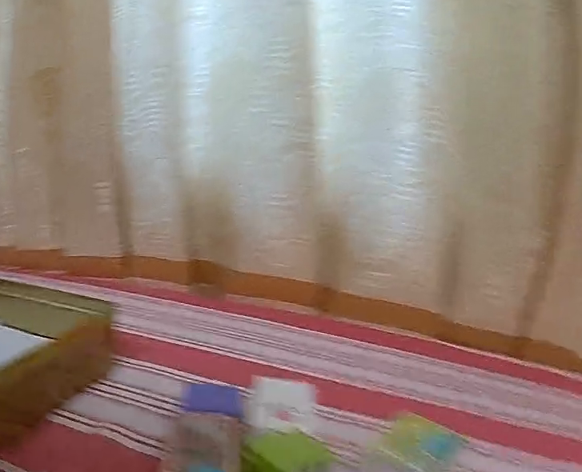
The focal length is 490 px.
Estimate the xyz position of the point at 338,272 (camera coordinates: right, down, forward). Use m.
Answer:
(0.056, 0.042, 0.591)

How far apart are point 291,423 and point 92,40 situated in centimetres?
52.4

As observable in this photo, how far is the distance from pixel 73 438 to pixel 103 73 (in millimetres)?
467

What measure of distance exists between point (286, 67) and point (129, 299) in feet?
1.061

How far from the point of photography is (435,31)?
50.7cm

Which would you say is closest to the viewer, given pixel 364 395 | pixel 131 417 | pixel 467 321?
pixel 131 417

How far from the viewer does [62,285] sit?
22.90 inches

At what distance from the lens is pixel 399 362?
47.8 centimetres

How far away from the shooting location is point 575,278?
0.529 meters

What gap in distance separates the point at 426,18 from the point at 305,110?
180 millimetres

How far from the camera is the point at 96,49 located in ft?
1.848

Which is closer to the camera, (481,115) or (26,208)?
(481,115)

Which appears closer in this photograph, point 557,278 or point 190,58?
point 557,278

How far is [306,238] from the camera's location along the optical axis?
578mm

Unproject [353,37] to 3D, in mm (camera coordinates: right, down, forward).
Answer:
(79, -233, 538)

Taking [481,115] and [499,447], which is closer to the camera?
[499,447]

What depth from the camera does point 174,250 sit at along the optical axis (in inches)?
23.71

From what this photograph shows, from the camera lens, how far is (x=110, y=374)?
357 mm

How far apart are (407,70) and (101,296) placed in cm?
44.0

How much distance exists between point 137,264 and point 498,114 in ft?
1.581

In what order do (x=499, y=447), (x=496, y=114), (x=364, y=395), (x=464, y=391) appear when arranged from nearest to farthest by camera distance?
(x=499, y=447), (x=364, y=395), (x=464, y=391), (x=496, y=114)

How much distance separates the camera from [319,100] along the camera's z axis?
553mm

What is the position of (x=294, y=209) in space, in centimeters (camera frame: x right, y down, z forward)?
(0.4, -3.1, 57.0)
